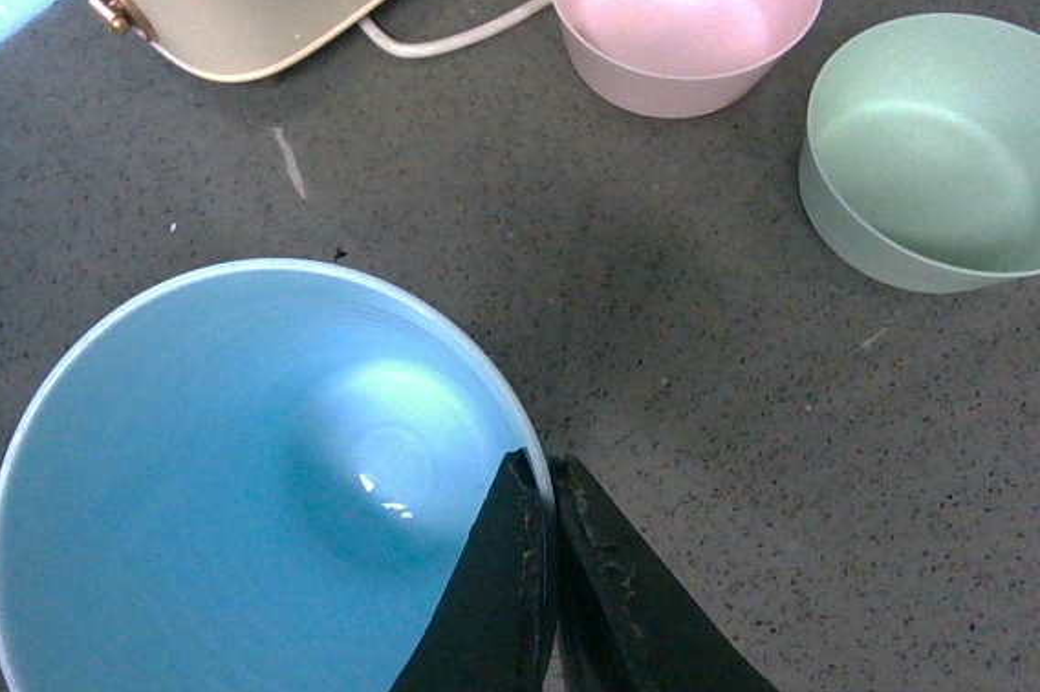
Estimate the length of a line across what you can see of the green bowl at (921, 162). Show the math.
True size ≈ 11.2 cm
Edges: (919, 15), (919, 291)
Size in pixels = 291 - 15 = 276 px
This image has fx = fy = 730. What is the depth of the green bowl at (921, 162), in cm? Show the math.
Depth = focal length * true size / size in pixels = 730 * 11.2 / 276 = 29.6 cm
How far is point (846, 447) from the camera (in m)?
0.279
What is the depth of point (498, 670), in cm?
6.2
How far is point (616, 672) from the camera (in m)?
0.067
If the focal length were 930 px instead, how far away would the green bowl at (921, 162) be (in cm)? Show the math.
Depth = focal length * true size / size in pixels = 930 * 11.2 / 276 = 37.7 cm
